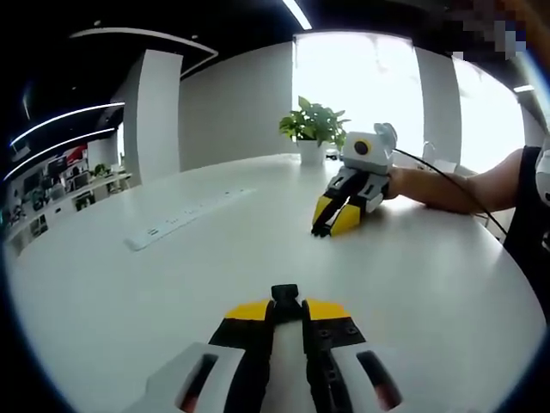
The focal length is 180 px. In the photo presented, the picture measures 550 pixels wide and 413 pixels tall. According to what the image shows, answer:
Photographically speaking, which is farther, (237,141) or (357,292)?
(237,141)

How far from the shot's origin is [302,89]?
2040 millimetres

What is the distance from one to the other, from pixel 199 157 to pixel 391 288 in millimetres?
3303

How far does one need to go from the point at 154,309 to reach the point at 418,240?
29.9cm

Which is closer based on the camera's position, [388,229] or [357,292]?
[357,292]

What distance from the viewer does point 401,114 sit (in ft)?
5.213

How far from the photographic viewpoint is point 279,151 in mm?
2367

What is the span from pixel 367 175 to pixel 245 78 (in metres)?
2.808

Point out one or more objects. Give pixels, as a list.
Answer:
- white round table (129, 292)

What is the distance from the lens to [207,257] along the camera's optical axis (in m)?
0.168

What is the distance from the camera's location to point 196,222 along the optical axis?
9.66 inches

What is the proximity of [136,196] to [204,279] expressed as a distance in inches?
17.45

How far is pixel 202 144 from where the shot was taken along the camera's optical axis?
2.739 m

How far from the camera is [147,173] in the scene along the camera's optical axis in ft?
5.680

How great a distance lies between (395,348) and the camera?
0.074m

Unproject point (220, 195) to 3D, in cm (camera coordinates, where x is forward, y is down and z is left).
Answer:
(36.7, -4.1, 13.2)

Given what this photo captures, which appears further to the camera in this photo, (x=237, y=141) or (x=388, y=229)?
(x=237, y=141)

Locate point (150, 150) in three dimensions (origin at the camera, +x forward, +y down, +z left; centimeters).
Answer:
(170.8, -80.5, 163.9)
